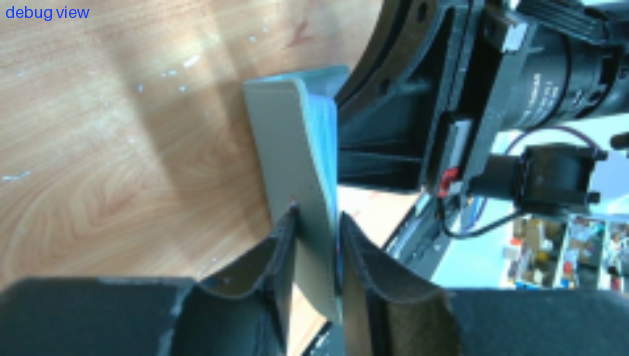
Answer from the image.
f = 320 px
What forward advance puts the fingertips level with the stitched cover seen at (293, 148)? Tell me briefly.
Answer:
1.4 centimetres ahead.
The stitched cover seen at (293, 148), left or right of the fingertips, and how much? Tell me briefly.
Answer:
Just about 1.0 centimetres left.
